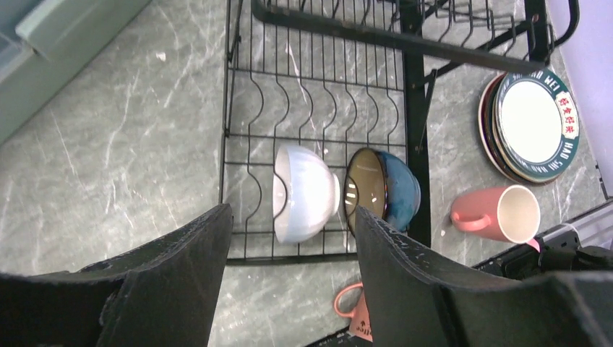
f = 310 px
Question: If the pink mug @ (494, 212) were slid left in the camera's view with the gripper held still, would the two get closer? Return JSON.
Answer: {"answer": "yes"}

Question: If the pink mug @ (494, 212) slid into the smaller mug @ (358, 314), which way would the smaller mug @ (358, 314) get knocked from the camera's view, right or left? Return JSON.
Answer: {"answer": "left"}

